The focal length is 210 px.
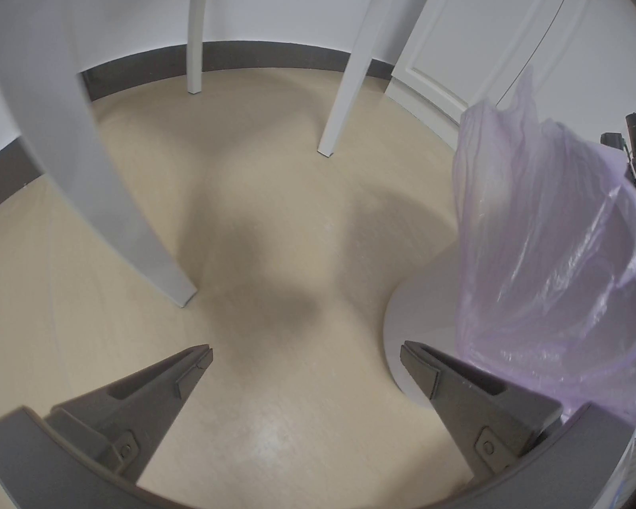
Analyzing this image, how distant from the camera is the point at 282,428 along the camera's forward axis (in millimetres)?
159

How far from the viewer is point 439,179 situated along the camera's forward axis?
467 mm

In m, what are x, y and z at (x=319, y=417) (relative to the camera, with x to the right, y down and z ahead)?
(0.004, 0.162, 0.174)

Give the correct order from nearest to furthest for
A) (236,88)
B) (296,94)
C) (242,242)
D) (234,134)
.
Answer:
(242,242) → (234,134) → (236,88) → (296,94)

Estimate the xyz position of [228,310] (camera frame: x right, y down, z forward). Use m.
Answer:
(-0.090, 0.058, 0.195)

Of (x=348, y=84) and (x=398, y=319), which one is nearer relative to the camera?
(x=398, y=319)

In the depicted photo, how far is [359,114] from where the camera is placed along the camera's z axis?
20.00 inches

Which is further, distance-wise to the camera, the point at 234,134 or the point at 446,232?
the point at 446,232

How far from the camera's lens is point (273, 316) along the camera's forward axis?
0.207 meters

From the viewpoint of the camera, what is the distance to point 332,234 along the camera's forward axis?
0.280 meters

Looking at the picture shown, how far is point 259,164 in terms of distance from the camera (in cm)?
30.1

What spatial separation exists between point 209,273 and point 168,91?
0.510 meters

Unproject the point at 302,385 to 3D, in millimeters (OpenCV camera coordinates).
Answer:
(-14, 130, 184)

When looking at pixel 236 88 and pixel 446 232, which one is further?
pixel 236 88

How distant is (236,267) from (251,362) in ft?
0.333

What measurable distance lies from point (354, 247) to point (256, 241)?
131 millimetres

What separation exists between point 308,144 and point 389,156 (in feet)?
0.649

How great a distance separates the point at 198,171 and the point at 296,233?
17.7 cm

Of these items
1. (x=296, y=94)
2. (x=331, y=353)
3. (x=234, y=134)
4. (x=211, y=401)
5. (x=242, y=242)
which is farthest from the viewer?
(x=296, y=94)

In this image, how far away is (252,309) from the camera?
20.3 cm

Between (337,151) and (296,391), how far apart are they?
397 mm

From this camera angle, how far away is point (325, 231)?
10.95 inches

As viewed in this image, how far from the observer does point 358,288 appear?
0.253 m
